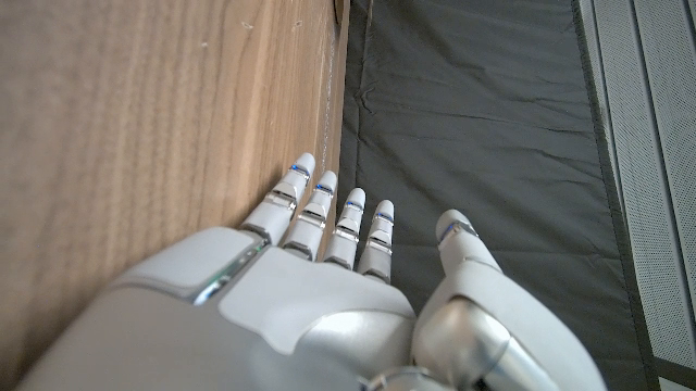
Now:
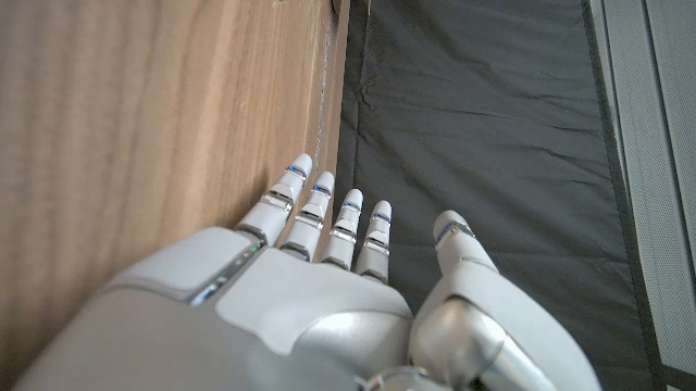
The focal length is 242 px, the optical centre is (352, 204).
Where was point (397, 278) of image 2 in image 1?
[399, 278]
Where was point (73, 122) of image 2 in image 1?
[174, 154]
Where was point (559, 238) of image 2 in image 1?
[554, 236]
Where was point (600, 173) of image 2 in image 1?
[592, 173]
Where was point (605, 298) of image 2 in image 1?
[598, 293]
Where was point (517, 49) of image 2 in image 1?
[511, 54]
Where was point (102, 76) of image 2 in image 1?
[190, 116]
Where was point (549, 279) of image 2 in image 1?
[545, 276]
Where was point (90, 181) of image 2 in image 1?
[182, 199]
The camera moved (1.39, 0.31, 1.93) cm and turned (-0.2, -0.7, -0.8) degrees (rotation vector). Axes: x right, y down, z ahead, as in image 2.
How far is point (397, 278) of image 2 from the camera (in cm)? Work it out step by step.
Match in image 1: (399, 278)
Lens distortion: small
Without the rotation = (399, 278) rotated by (0.2, 0.7, 0.8) degrees = (401, 278)
Disparity in x = 401 − 397 = 4 px, too small to triangulate
Depth ≈ 59.6 cm
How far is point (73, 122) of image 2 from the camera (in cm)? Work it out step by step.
Match in image 1: (174, 154)
Lens distortion: small
Without the rotation = (174, 154) rotated by (0.2, 0.7, 0.8) degrees = (179, 151)
Disparity in x = 179 − 73 = 106 px
Pixels from centre = 179 − 352 = -173 px
Depth = (focal length × move right − pixels from centre × move ahead) / disparity = (242 × 1.39 − (-173) × 1.93) / 106 = (336.38 − (-333.89)) / 106 = 670.27 / 106 = 6.3 cm
